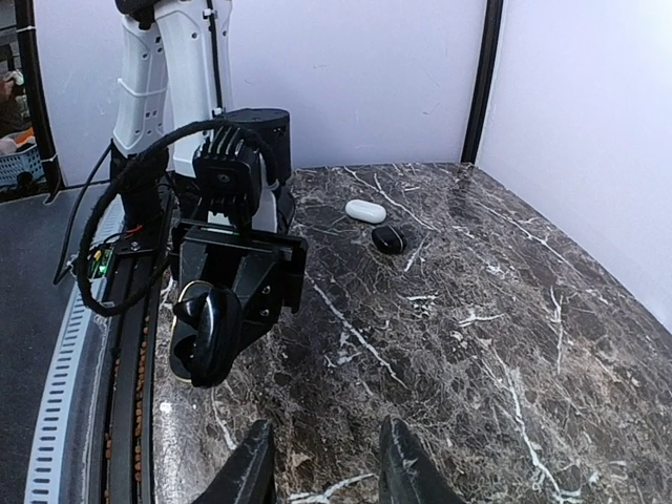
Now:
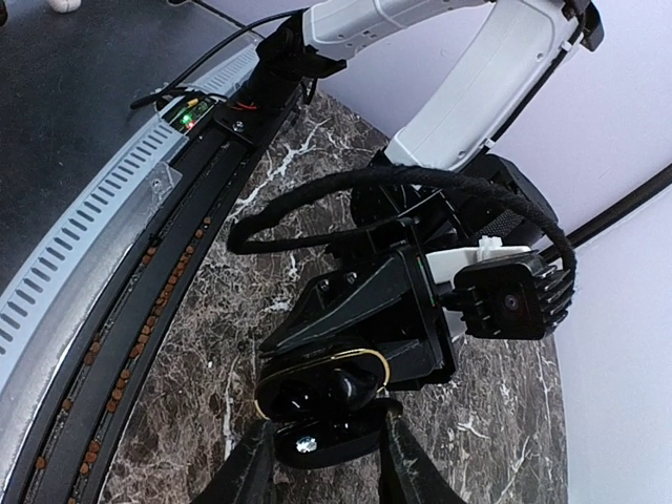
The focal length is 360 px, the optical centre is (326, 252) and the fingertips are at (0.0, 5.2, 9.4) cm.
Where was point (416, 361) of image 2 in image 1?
[255, 268]
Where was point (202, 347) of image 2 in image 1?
[182, 398]
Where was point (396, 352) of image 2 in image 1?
[236, 279]
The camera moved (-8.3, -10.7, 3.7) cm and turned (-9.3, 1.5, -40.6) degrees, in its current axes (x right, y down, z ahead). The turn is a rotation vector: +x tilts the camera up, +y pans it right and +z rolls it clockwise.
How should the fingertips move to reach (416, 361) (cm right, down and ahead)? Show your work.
Match in image 1: (255, 268)
Lens distortion: small
Corrected for the turn = (255, 268) rotated by (9.3, -1.5, 40.6) degrees = (272, 159)
Disparity in y = 159 - 361 = -202 px
Pixels from centre = 159 - 252 = -93 px
Depth = (focal length * move down - pixels from centre * move ahead) / disparity = (360 * (-10.7) - (-93) * 3.7) / (-202) = (-3852 - (-344.1)) / (-202) = -3507.9 / (-202) = 17.4 cm
Right of the camera: about 4.6 cm
Down from the camera: about 5.5 cm
Offset = (right, down, depth) - fingertips = (4.6, 5.5, 17.4) - (0.0, 5.2, 9.4) = (4.6, 0.3, 8.0) cm
Would closing now pinch that exact spot? no
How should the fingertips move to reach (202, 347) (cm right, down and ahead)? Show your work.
Match in image 1: (182, 398)
Lens distortion: large, but it mostly cancels out here
Corrected for the turn = (182, 398) rotated by (9.3, -1.5, 40.6) degrees = (135, 212)
Disparity in y = 212 - 347 = -135 px
Pixels from centre = 212 - 252 = -40 px
Depth = (focal length * move down - pixels from centre * move ahead) / disparity = (360 * (-10.7) - (-40) * 3.7) / (-135) = (-3852 - (-148)) / (-135) = -3704 / (-135) = 27.4 cm
Right of the camera: about -10.1 cm
Down from the camera: about 7.6 cm
Offset = (right, down, depth) - fingertips = (-10.1, 7.6, 27.4) - (0.0, 5.2, 9.4) = (-10.1, 2.4, 18.0) cm
Would closing now pinch that exact spot? no
